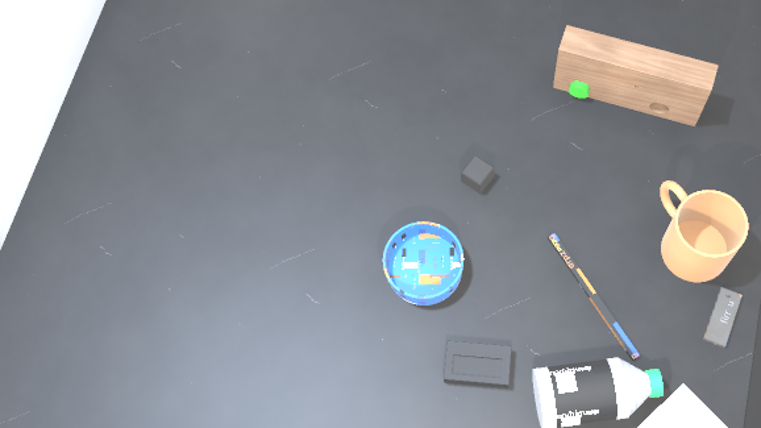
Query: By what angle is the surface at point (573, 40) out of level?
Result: 0 deg.
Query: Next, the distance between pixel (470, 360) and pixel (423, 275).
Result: 12cm.
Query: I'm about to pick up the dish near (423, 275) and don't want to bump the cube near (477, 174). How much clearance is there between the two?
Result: 7cm.
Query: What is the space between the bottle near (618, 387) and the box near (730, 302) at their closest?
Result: 8cm.
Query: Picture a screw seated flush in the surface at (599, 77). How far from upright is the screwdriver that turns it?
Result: 90 deg.
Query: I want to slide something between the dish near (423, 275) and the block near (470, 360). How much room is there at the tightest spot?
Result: 5cm.
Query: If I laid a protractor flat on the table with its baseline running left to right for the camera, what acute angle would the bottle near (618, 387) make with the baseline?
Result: 6 deg.
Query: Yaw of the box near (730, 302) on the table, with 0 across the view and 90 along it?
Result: 66 deg.
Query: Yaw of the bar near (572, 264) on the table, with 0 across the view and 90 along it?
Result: 60 deg.
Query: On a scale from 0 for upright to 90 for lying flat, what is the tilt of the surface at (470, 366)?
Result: 90 deg.
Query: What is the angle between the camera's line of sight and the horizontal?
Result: 68 deg.
